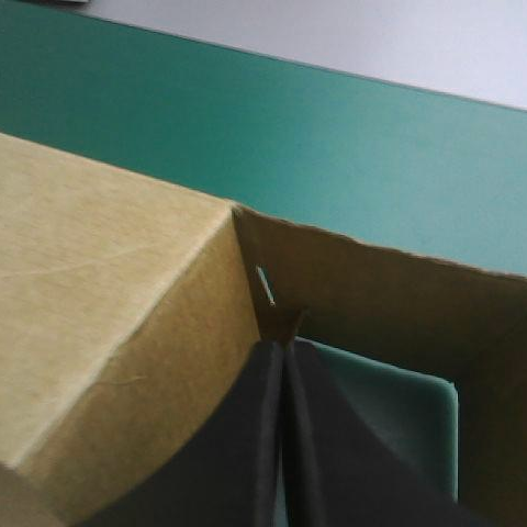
(1) If the gripper moves 0.6 in in the direction it points, is it still short of the box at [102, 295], or not?
Solution: yes
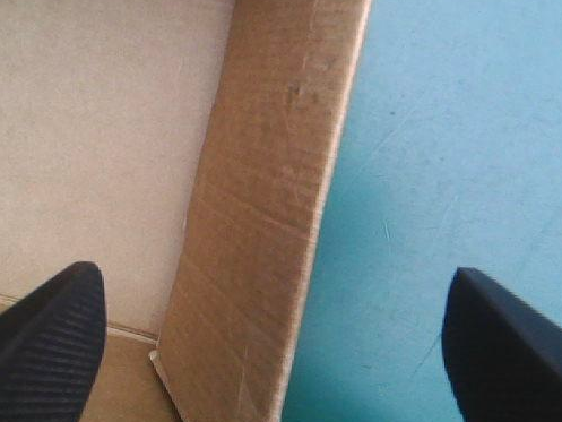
(2) If the gripper moves 3 in in the direction it points, is it still short of the box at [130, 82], or not?
Solution: yes
